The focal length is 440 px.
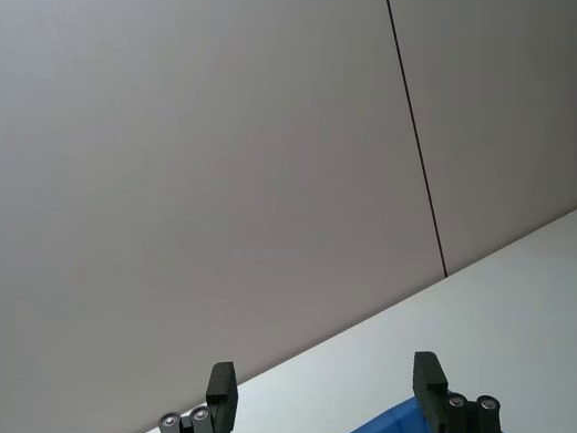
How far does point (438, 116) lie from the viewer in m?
0.636

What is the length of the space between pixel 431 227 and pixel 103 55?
19.42 inches

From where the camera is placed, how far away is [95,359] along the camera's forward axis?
1.623ft

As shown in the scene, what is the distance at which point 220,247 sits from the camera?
1.754 ft

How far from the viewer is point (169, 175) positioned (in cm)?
50.0

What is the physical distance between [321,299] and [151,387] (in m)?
0.243

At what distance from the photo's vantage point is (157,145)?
0.490 meters

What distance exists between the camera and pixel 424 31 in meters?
0.606

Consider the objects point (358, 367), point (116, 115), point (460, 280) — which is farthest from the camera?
point (460, 280)

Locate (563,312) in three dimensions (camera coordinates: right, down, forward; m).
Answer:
(0.330, 0.116, 0.509)

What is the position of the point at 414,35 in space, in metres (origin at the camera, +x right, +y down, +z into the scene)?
(0.175, -0.250, 0.601)

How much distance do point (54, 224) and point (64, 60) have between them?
16.7 centimetres

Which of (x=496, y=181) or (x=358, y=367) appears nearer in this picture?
(x=358, y=367)

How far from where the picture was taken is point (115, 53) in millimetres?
461

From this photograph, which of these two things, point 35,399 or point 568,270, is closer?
point 35,399

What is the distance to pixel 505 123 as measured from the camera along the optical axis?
685 mm

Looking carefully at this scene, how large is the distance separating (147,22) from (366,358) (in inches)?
18.12

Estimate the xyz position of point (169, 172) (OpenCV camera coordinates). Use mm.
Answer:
(-134, -50, 500)

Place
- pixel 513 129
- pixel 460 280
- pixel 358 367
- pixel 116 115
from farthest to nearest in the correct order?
pixel 513 129
pixel 460 280
pixel 358 367
pixel 116 115

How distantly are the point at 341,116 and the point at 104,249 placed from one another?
33.2 cm

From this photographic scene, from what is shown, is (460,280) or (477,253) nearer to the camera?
(460,280)

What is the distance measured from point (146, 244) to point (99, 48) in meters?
0.212

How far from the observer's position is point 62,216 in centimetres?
46.2
